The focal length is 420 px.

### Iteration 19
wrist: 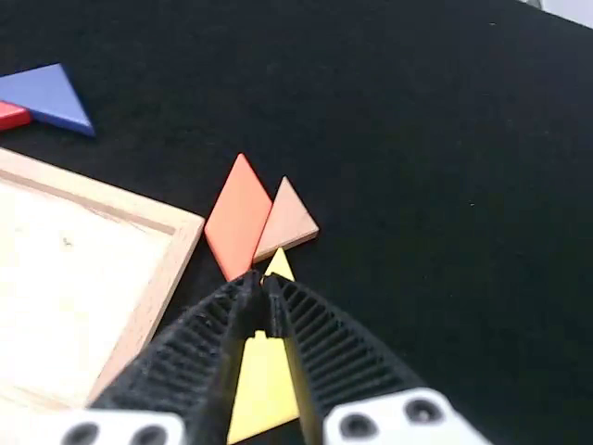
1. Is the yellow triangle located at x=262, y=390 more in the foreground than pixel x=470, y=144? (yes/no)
yes

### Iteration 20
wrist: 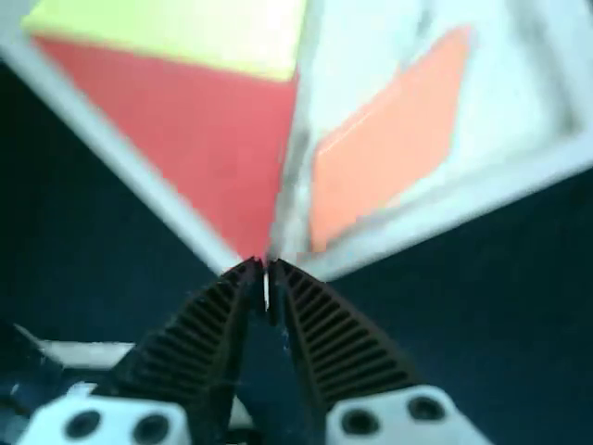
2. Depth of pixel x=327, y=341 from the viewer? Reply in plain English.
About 9.5cm from the camera.
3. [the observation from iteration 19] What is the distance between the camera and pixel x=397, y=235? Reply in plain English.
It's roughly 20.7cm from the lens.
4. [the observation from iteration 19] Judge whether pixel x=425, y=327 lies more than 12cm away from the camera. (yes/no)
yes
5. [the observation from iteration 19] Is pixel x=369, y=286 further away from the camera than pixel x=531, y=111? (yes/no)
no
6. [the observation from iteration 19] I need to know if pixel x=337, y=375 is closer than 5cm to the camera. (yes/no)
no
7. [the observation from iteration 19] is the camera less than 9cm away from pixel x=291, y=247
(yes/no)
no
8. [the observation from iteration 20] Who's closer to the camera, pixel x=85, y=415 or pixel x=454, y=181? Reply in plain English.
Pixel x=85, y=415 is in front.
